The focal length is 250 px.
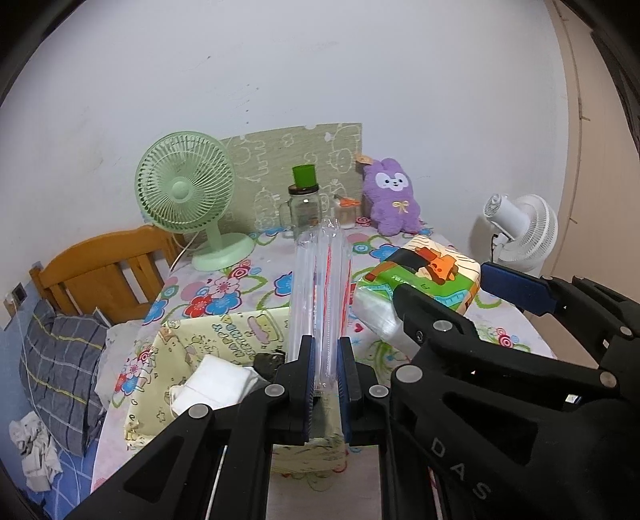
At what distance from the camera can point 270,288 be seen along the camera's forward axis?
1.506 feet

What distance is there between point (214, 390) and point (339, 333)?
7.04 inches

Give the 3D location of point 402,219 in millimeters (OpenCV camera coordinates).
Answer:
(198, -149, 578)

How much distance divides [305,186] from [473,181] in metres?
0.602

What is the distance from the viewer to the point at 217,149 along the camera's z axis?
0.381m

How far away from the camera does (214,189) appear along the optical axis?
41.5 cm

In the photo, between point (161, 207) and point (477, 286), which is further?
point (161, 207)

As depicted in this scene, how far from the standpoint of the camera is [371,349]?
323 millimetres

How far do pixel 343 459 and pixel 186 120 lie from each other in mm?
755

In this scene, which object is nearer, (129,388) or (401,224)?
(129,388)

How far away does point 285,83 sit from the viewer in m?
0.475

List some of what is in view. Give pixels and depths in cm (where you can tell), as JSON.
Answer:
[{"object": "yellow fabric box", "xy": [192, 348], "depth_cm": 26.6}, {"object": "clear plastic bag", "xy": [320, 280]}]

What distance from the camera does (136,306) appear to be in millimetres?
728

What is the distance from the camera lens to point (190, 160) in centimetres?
36.3

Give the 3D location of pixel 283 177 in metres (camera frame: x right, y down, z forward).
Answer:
(-0.106, -0.278, 0.622)

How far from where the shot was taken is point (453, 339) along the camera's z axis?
0.071 meters

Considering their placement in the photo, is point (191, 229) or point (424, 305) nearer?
point (424, 305)

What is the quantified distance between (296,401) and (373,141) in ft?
2.261
